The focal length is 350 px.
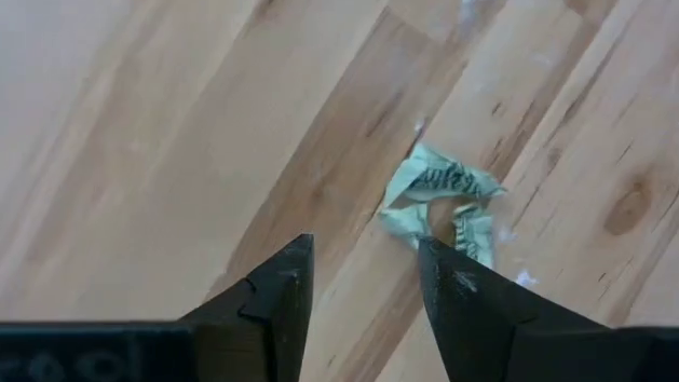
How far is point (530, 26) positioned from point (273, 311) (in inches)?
6.42

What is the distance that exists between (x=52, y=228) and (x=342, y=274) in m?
0.117

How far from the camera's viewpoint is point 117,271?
0.139m

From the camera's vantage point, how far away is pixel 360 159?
0.489ft

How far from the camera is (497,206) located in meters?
0.160

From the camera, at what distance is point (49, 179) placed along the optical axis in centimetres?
13.3

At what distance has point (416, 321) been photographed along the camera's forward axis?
15.9cm

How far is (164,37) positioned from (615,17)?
0.196m

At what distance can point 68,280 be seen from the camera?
0.137 metres

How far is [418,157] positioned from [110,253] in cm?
13.1

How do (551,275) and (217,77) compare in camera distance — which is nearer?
(217,77)

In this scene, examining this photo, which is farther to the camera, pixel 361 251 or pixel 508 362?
pixel 361 251

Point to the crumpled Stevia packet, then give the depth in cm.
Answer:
[436,174], 14.4 cm

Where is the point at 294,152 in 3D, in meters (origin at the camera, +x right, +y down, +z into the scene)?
(-0.019, -0.016, 0.145)

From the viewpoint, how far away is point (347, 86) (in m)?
0.146

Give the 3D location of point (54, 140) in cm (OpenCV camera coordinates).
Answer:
(-10.9, -1.9, 13.2)

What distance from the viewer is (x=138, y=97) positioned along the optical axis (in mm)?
135

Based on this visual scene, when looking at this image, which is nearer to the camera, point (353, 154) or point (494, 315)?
point (494, 315)
